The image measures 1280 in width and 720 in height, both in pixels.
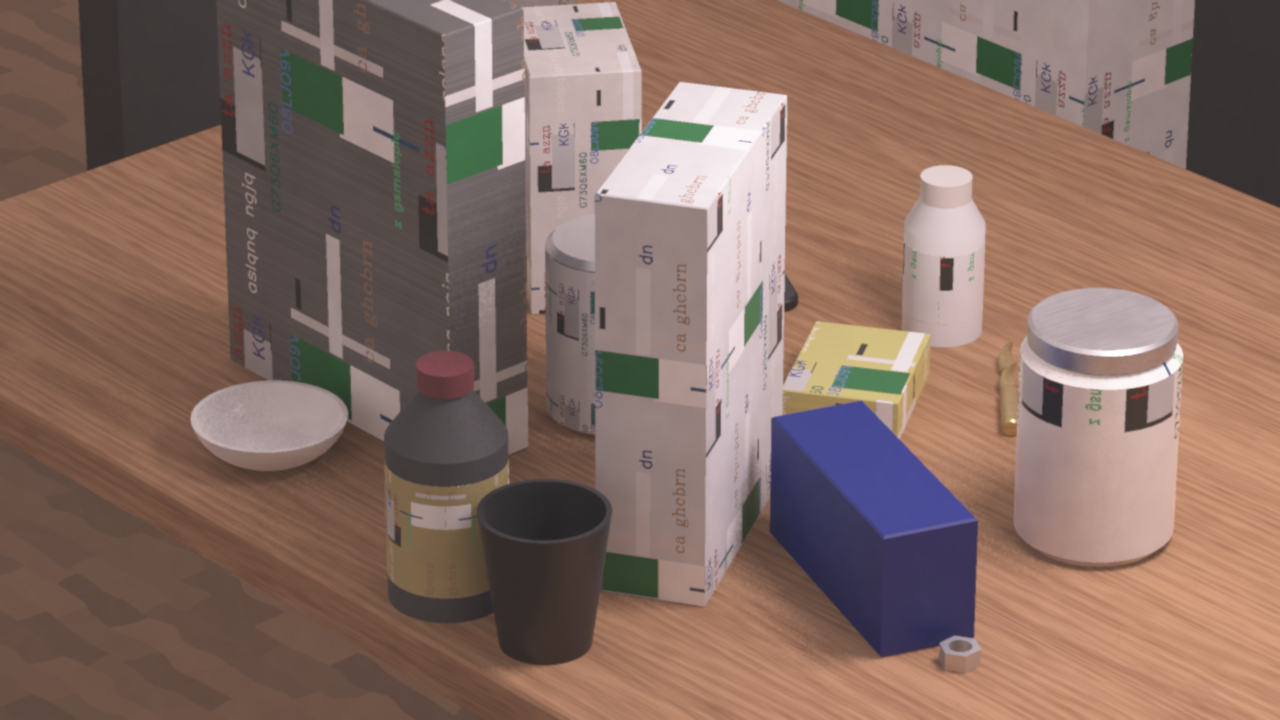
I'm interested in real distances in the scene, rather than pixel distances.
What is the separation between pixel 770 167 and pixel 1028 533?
24.4 centimetres

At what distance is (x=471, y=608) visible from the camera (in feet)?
8.824

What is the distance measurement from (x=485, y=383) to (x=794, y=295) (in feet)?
0.891

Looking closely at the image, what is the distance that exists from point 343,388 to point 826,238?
1.224 feet

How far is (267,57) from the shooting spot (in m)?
2.843

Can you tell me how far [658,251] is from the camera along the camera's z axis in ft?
8.596

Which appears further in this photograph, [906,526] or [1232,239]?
[1232,239]

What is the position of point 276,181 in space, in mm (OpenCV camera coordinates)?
(-204, -100, 2873)

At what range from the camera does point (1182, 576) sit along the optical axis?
2.736 metres

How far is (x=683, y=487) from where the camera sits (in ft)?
8.783

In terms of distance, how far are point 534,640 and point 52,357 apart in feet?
1.504

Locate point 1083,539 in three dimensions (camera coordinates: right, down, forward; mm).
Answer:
(237, 96, 2733)

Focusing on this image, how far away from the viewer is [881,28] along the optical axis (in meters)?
3.939

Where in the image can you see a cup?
(544, 566)

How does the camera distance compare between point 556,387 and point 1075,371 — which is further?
point 556,387

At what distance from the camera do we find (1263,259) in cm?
308.8

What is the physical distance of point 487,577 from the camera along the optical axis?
2.687m

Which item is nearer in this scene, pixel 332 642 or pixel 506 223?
pixel 506 223

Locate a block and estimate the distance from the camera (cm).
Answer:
[873, 528], 263.6 cm
